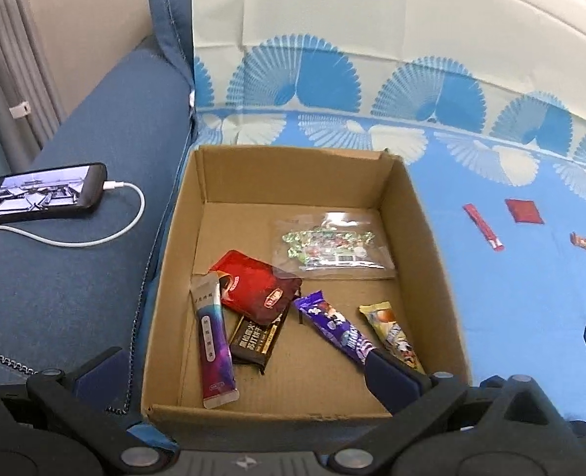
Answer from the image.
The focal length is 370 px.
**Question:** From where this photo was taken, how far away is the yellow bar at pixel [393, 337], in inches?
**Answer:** Estimated at 14.7 inches.

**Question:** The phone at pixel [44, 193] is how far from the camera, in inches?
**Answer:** Depth: 12.8 inches.

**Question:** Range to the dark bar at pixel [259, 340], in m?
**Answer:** I'd estimate 0.372 metres.

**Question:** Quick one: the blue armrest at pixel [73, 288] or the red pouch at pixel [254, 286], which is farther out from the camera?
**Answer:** Farther: the red pouch

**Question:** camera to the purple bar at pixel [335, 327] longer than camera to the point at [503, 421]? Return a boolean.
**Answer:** True

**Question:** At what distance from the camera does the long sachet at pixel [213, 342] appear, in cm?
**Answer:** Roughly 36.1 centimetres from the viewpoint.

